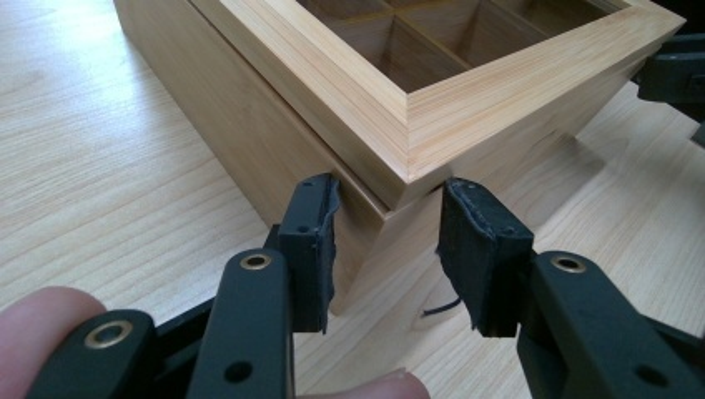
**how much behind pixel (x=619, y=364) is pixel (x=148, y=137)
(in millimeters) Digits only.**
139

**pixel (x=556, y=369) or pixel (x=493, y=120) nearer to camera**
pixel (x=556, y=369)

**Tell me if pixel (x=90, y=80) is nearer to the camera than 100 mm. Return a boolean.**
False

**What is the true 3D distance from pixel (x=493, y=120) to pixel (x=148, y=137) (millimeters)? Digits only.**
169

**From the camera, how far is pixel (x=536, y=97) (millimeters)? Digits only.**
111

